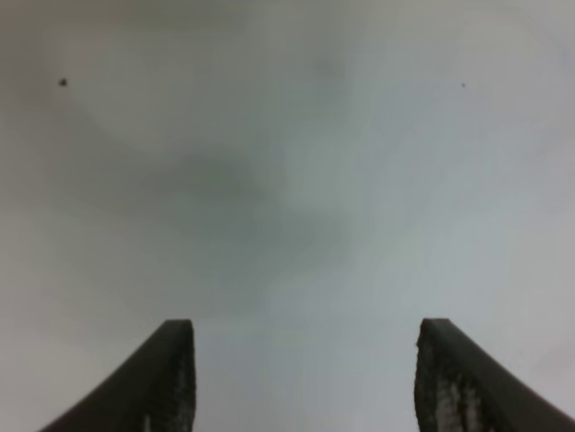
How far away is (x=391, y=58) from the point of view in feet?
0.615

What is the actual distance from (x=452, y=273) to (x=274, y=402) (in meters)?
0.080

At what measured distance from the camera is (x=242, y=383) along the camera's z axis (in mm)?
204

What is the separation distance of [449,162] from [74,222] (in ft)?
0.432

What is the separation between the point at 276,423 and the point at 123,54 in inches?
5.57

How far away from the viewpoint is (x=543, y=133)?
193 mm

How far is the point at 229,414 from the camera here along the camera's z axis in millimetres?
206

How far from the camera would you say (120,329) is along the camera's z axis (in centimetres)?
20.0

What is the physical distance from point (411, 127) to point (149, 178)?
0.301 ft

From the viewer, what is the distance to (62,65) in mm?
185

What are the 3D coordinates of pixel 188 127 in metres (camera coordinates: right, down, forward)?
(-0.034, -0.030, 0.189)

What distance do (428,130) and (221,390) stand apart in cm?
11.9

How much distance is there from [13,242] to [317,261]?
10.6cm

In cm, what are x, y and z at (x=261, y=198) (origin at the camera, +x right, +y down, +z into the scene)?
(-0.9, -0.6, 19.4)

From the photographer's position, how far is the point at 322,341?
0.203 meters

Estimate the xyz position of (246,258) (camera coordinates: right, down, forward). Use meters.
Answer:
(-0.014, 0.015, 0.197)

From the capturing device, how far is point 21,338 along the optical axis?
199 mm

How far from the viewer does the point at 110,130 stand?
188mm
